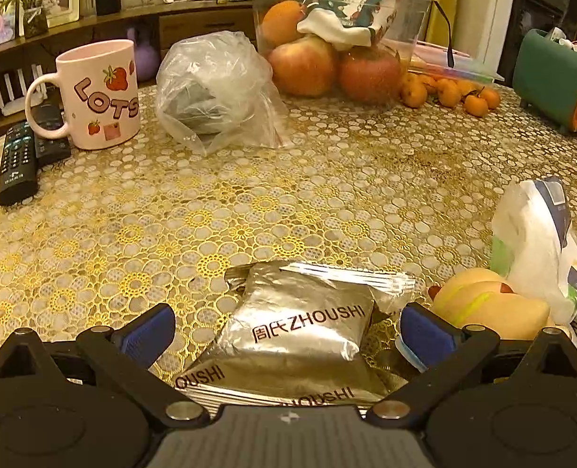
Is the pink mug at pixel x=98, y=97 nearer to the camera than the silver foil packet at pixel x=301, y=328, or the other way round? The silver foil packet, I think.
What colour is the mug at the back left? The mug is pale pink.
Estimate the distance between the camera and the spot at pixel x=43, y=258. Roughly is fine. Looks like 0.20 m.
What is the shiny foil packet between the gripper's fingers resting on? The patterned tabletop
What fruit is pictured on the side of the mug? The mug has red strawberries pictured on its side.
